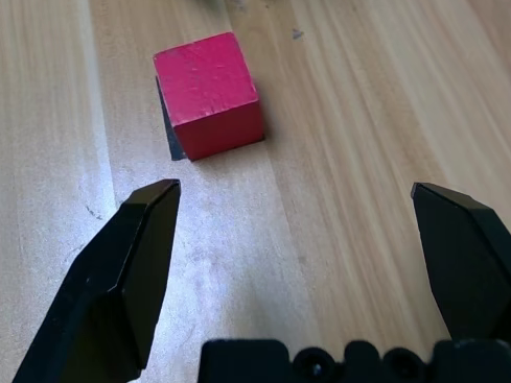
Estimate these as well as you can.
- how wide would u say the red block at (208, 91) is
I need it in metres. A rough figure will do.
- Around 0.04 metres across.
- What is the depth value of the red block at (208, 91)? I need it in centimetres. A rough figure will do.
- I'd say 18 centimetres.
